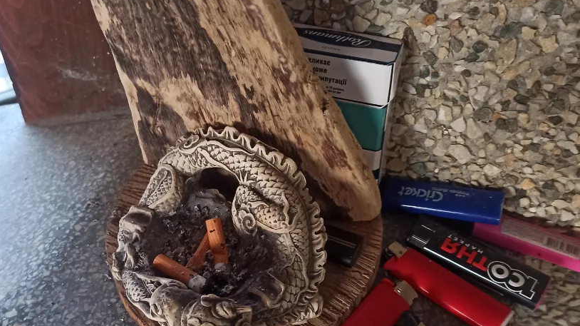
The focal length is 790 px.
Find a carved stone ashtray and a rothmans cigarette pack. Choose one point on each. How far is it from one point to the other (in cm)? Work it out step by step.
Carved stone ashtray: pixel (254, 271), depth ≈ 41.2 cm
Rothmans cigarette pack: pixel (358, 81), depth ≈ 41.9 cm
Difference across the image ≈ 11.4 cm
Depth difference = 41.9 - 41.2 = 0.7 cm
Total distance = √(difference across the image² + depth difference²) = √(11.4² + 0.7²) = 11.4 cm
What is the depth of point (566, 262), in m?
0.45
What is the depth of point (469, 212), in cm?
45.5
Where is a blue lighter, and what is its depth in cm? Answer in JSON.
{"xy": [443, 200], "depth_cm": 46.6}
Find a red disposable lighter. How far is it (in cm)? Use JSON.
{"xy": [449, 290], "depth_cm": 44.5}
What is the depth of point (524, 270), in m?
0.45
